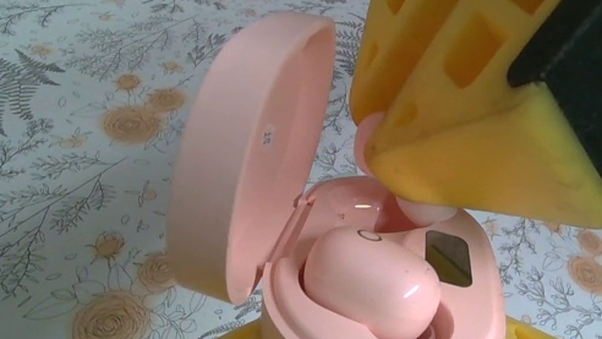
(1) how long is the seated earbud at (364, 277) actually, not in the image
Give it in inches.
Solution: Roughly 0.8 in
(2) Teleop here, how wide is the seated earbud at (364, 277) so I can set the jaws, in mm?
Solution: Roughly 13 mm
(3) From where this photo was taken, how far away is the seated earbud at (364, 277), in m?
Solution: Roughly 0.067 m
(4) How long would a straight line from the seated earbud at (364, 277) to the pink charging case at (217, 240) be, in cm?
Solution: Roughly 2.1 cm
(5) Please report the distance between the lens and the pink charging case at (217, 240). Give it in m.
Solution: Roughly 0.062 m
